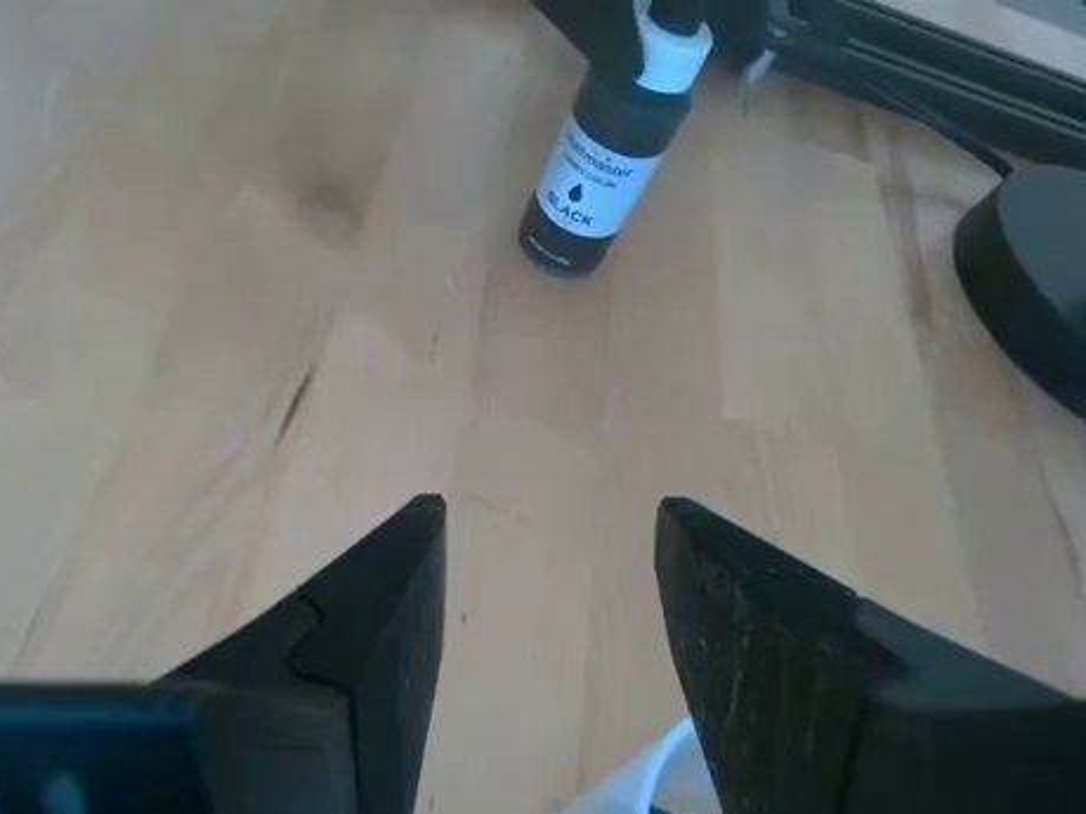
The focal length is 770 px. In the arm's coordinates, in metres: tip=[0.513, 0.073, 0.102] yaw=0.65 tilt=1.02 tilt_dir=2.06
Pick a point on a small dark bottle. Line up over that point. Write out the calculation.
Small dark bottle: at (626, 119)
Where the gripper would land: (417, 742)
Gap right in the image ≈ 0.041 m
Gap up in the image ≈ 0.163 m
Image right, in the arm's axes = (cos(yaw), sin(yaw)) = (cos(0.65), sin(0.65)) = (0.796, 0.605)
Image up, in the arm's axes = (-sin(yaw), cos(yaw)) = (-0.605, 0.796)
Move = gap right · image right + gap up · image up = 0.041 · (0.796, 0.605) + 0.163 · (-0.605, 0.796) = (-0.066, 0.155) m
New position = tip + move = (0.513, 0.073) + (-0.066, 0.155) = (0.447, 0.228) m
Length of the move = √((-0.066)² + 0.155²) = 0.168 m
Lined up before moving (within 0.02 m)? 0.168 ≥ 0.02, so no
